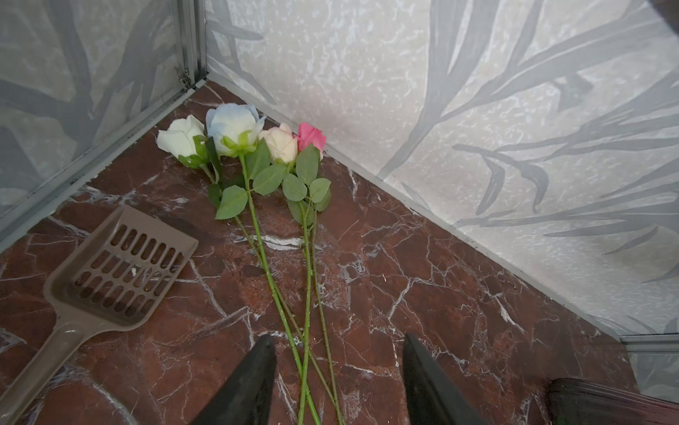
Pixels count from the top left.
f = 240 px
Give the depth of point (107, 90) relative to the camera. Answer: 316mm or so.
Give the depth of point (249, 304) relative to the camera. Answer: 290mm or so.
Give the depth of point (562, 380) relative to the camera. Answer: 428mm or so.
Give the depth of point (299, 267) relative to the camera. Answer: 336mm or so.
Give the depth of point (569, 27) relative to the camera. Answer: 262mm or so.
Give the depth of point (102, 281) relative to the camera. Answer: 241mm or so.
